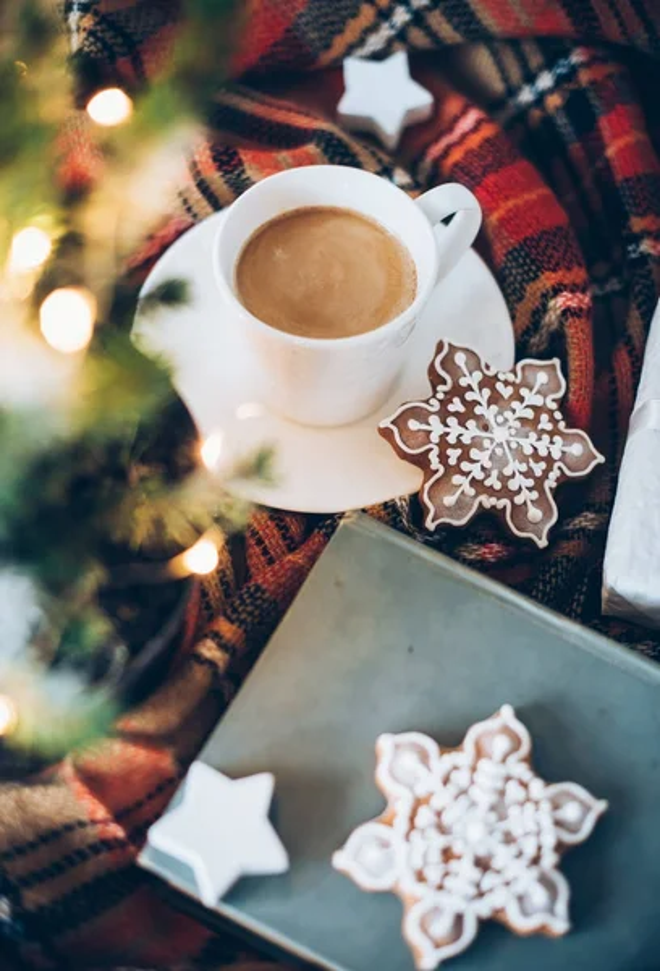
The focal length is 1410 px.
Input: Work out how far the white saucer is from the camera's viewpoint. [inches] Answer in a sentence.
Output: Seen from the camera, the white saucer lies at a depth of 21.6 in.
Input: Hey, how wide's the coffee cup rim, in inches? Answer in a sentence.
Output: The real width of the coffee cup rim is roughly 3.2 in.
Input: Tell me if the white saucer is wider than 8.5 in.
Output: no
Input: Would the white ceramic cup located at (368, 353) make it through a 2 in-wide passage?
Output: no
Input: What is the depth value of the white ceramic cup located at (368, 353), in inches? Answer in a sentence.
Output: The camera is separated from the white ceramic cup located at (368, 353) by 20.0 in.
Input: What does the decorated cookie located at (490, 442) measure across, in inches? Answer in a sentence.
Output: Edge to edge, the decorated cookie located at (490, 442) spans 2.9 in.
